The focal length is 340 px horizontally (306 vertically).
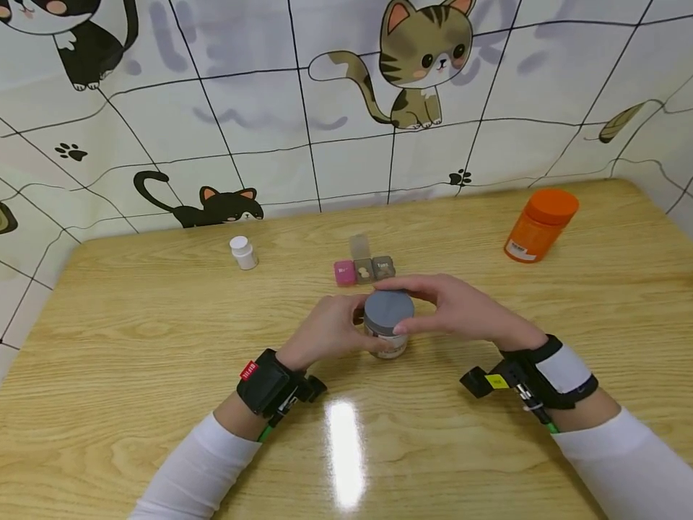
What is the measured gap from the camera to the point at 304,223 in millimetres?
609

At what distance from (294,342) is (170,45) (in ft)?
1.26

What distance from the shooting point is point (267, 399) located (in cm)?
31.4

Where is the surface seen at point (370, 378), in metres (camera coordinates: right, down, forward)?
(0.028, 0.163, 0.429)

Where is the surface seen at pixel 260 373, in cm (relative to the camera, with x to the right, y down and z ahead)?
(-8.6, 12.6, 33.3)

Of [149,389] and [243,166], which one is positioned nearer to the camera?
[149,389]

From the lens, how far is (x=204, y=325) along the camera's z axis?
1.585ft

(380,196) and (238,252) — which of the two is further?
(380,196)

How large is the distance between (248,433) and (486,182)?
529 millimetres

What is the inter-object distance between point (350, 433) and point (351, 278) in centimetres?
22.0

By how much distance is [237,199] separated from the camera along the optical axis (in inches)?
22.45

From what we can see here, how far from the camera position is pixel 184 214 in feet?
1.94

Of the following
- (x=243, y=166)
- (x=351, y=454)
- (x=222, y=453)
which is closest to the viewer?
(x=222, y=453)

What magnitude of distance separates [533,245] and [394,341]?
0.26m

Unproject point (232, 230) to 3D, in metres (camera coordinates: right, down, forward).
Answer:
(-0.210, -0.061, 0.609)

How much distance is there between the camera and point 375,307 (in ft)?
1.21

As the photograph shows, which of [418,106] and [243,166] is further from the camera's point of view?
[243,166]

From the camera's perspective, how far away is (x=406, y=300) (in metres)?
0.37

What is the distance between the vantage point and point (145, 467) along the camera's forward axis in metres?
0.37

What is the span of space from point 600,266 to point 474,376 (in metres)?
0.29

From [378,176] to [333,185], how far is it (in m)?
0.07

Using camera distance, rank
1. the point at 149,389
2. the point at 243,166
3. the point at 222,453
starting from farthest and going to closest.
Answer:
the point at 243,166, the point at 149,389, the point at 222,453

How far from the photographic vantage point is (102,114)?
1.269ft
